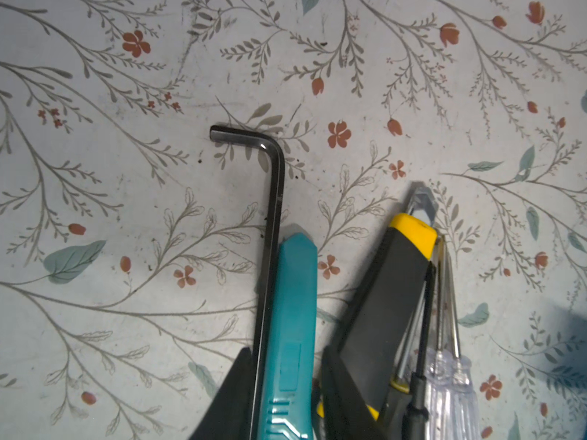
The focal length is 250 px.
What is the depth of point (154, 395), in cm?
14.2
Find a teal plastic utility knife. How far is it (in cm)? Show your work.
Position in the image: (284, 416)
Opposite edges: (269, 336), (314, 337)
Apparent span = sqrt((314 - 269)^2 + (337 - 336)^2) = 45 px
Physical span: about 2.6 cm
Depth = focal length * physical span / apparent span = 250 * 2.6 / 45 = 14.4 cm
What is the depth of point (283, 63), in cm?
15.4
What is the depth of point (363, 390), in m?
0.14
